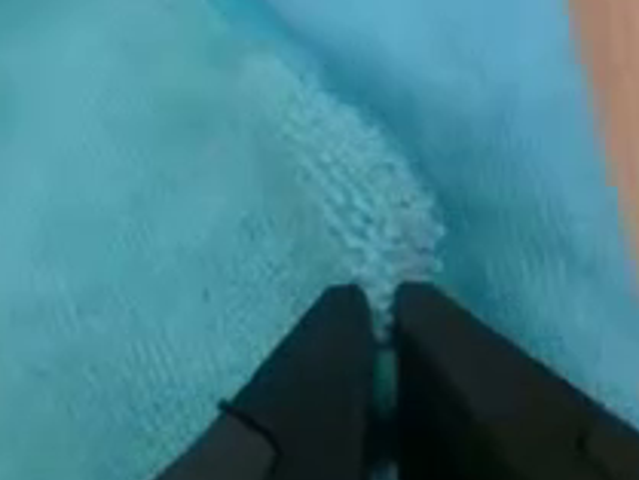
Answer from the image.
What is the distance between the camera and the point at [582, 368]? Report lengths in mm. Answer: 145 millimeters
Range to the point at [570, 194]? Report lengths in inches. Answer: 6.4 inches
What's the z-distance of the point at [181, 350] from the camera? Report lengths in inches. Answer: 6.0 inches
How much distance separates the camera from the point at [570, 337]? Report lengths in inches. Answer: 5.8 inches
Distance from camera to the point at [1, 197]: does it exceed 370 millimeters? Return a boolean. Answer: False
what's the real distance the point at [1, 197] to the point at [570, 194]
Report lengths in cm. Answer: 9.9 centimeters
